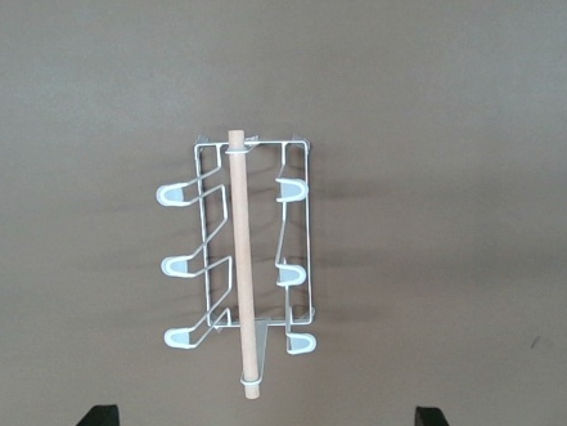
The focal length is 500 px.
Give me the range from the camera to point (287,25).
57.9 cm
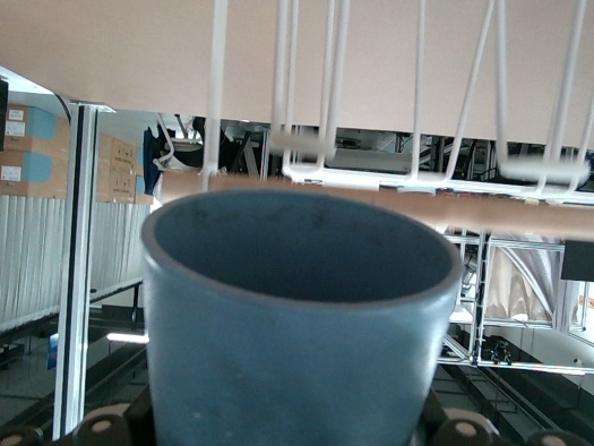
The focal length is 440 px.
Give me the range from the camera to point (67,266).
82.8 cm
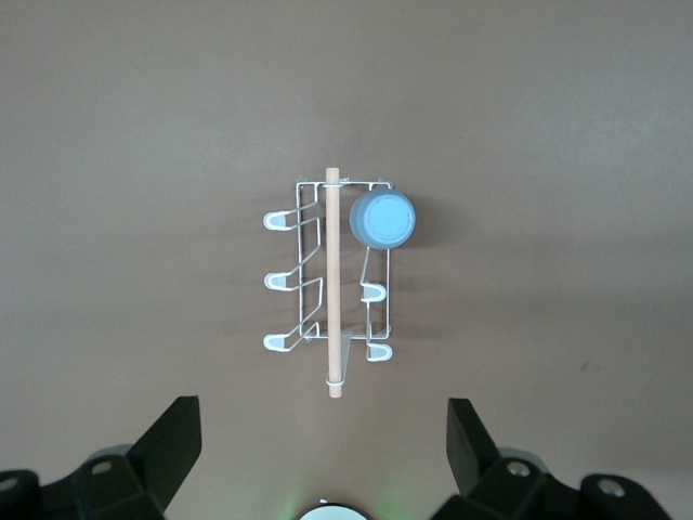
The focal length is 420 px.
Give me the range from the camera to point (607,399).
63.2 cm
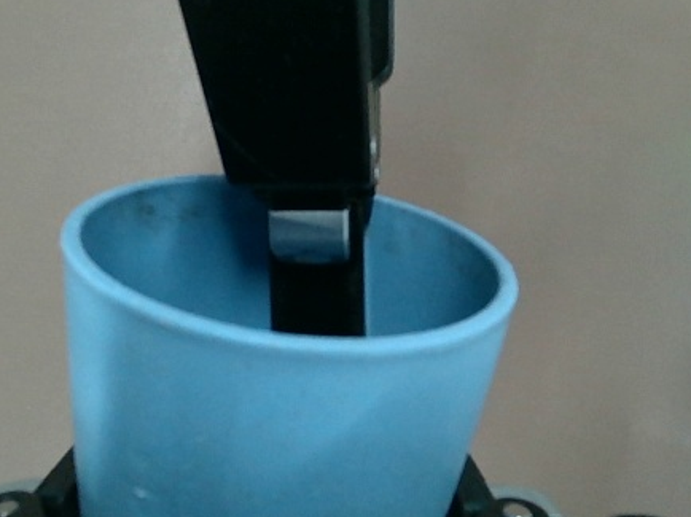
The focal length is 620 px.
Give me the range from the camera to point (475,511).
12.0 cm
